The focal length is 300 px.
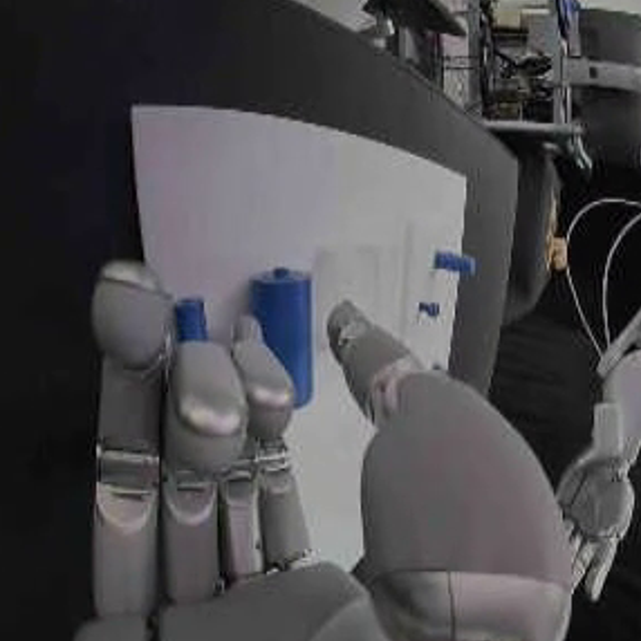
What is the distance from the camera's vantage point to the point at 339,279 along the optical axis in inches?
8.52

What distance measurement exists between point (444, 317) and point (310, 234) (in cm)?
25.7

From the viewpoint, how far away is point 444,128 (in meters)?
0.30

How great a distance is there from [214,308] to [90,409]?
0.08m

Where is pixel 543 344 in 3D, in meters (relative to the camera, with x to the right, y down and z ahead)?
(2.007, 0.087, 2.289)

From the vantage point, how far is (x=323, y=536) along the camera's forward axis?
255 mm

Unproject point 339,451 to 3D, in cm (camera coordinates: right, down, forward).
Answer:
(1.7, 9.1, 24.9)

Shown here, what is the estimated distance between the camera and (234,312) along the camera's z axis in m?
0.16

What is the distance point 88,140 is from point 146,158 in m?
0.03

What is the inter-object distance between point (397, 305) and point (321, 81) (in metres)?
0.17

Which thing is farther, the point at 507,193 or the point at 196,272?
the point at 507,193

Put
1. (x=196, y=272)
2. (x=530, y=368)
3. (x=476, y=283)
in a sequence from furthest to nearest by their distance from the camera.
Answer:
(x=530, y=368) > (x=476, y=283) > (x=196, y=272)

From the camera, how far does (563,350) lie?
2194mm

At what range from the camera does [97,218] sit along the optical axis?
10.9cm

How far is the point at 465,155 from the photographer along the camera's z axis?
35.4 cm

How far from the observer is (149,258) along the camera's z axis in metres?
0.12

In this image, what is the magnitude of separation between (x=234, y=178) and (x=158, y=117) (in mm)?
46

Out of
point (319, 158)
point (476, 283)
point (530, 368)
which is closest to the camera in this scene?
point (319, 158)

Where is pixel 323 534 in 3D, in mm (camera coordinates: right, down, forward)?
(4, 163, 255)

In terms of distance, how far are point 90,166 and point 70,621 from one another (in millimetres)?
208

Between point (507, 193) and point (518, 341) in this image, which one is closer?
point (507, 193)

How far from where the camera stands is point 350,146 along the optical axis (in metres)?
0.20

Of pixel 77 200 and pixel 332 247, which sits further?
pixel 332 247
